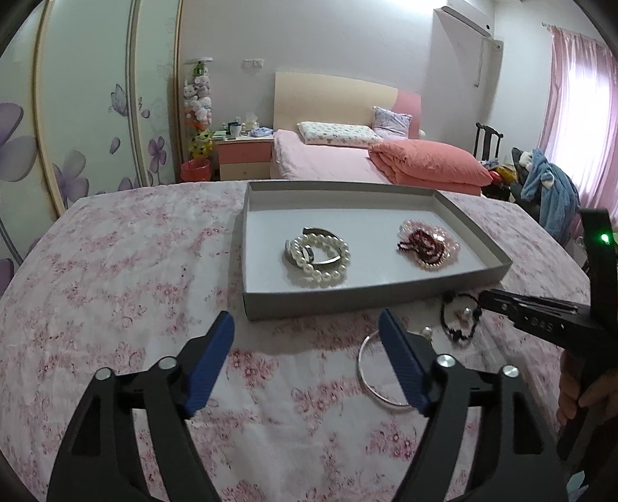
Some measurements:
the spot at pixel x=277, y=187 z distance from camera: 34.2 cm.
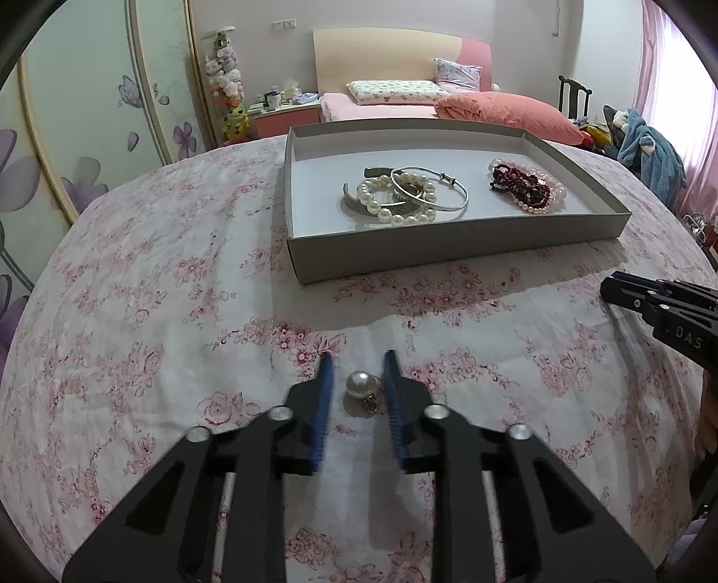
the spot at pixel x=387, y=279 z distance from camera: 16.4 cm.
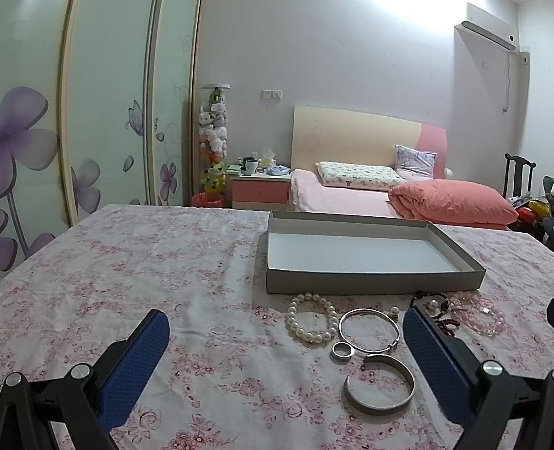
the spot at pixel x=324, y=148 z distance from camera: 234.1 cm.
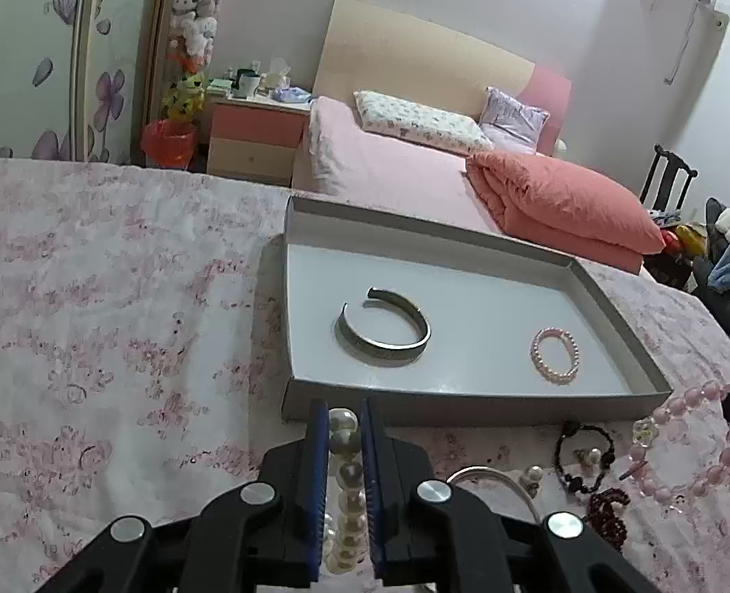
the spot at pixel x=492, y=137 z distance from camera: 208.9 cm.
